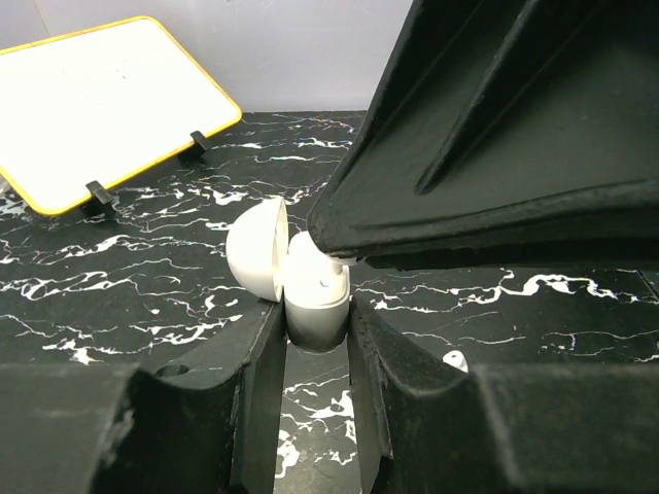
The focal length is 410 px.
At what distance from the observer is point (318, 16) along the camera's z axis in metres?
0.600

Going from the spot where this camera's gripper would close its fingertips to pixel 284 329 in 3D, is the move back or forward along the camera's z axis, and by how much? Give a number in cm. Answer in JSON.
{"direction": "back", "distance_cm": 2.0}

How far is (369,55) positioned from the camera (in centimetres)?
63.4

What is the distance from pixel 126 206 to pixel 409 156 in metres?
0.460

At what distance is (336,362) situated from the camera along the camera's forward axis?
31.5 cm

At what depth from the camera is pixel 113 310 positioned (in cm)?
35.9

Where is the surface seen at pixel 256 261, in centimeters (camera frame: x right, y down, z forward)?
(-1.9, 0.4, 11.7)

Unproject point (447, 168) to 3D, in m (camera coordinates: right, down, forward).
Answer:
(0.025, -0.016, 0.080)

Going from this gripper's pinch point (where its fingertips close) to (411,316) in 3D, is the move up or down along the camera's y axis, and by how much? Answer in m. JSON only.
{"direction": "down", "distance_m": 0.038}

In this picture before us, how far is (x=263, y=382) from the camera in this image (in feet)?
0.291

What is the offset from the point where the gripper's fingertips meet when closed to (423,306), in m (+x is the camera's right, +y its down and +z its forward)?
(0.091, 0.030, 0.204)

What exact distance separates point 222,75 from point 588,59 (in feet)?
2.227

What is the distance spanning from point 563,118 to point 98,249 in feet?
1.473

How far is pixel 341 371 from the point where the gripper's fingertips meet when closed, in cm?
17.7

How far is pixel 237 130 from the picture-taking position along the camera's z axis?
0.610 m

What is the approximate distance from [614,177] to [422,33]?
0.151 ft

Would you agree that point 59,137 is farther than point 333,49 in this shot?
No

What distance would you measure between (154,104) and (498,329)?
489 mm

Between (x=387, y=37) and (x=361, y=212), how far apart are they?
615 mm

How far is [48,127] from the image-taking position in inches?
17.92

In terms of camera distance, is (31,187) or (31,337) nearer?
(31,337)

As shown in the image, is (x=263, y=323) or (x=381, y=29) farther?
(x=381, y=29)

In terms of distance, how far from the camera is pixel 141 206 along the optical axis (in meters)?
0.473

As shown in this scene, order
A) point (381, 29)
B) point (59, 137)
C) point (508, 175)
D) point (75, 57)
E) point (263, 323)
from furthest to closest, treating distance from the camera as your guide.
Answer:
point (381, 29) > point (75, 57) > point (59, 137) > point (263, 323) > point (508, 175)

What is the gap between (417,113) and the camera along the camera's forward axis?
0.294 feet

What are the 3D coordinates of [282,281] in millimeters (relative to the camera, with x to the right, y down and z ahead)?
(-12, 10, 127)

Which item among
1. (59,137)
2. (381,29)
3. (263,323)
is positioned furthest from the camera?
(381,29)
